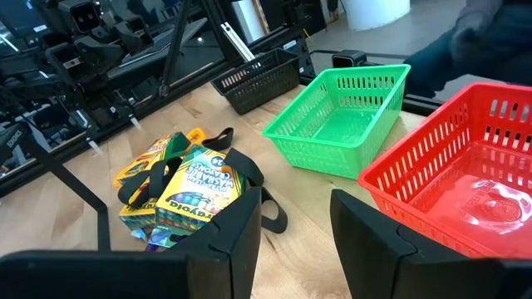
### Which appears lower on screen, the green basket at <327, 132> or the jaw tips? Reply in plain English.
The jaw tips are lower in the shot.

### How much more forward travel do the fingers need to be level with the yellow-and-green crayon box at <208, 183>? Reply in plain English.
Along the tool axis, the yellow-and-green crayon box at <208, 183> sits beyond the tool tip by 17.4 centimeters.

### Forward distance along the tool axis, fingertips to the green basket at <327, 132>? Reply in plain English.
Depth-wise, along the approach, the green basket at <327, 132> lies in front of the fingers by 29.4 centimeters.

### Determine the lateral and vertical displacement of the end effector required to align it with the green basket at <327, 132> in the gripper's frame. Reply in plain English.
The sideways and vertical offset from the gripper's axis to the green basket at <327, 132> is 7.8 centimeters to the right and 5.5 centimeters down.

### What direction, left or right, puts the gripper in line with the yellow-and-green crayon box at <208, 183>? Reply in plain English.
The yellow-and-green crayon box at <208, 183> is positioned to the gripper's left.

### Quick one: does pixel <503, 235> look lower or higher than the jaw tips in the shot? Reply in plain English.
In the shot, pixel <503, 235> appears lower than the jaw tips.

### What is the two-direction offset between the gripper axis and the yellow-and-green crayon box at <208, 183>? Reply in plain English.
In the gripper frame, pointing the fingers straight at the yellow-and-green crayon box at <208, 183> calls for a shift of 7.8 centimeters to the left and 8.1 centimeters down.

